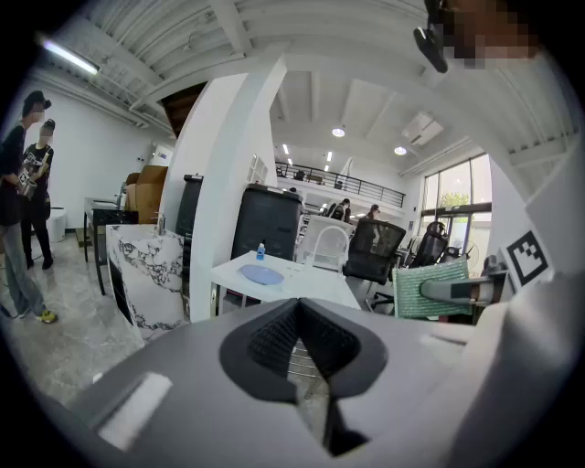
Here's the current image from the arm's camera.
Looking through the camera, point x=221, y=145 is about 80 centimeters away.
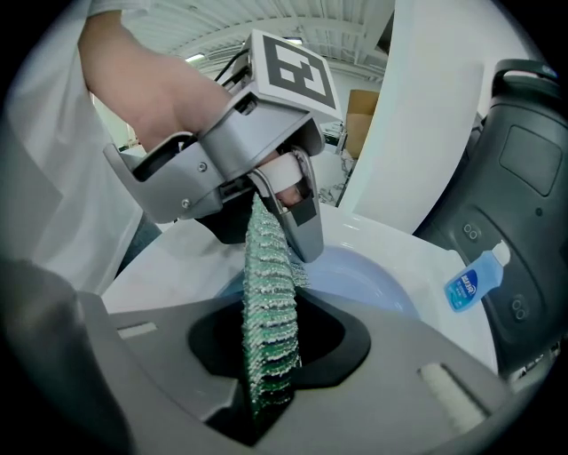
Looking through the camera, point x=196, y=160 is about 7 centimeters away.
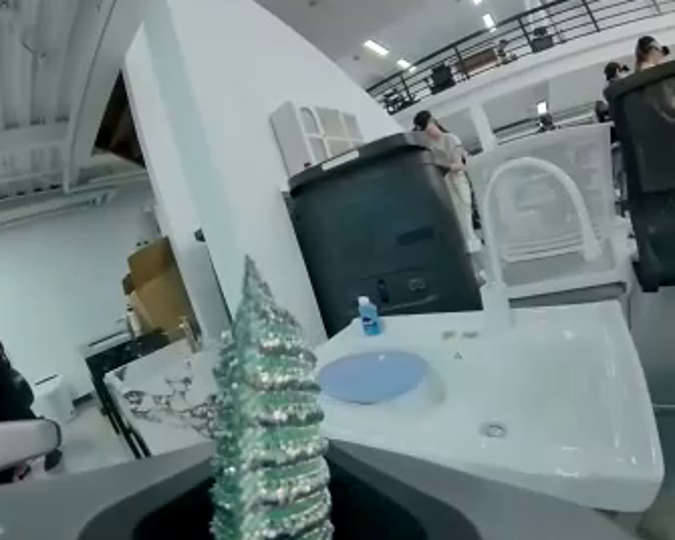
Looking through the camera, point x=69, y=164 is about 238 centimeters away.
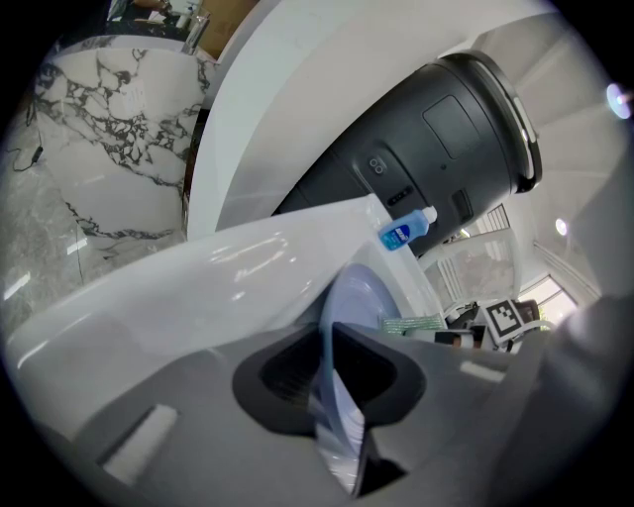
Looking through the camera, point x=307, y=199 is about 51 centimeters away.
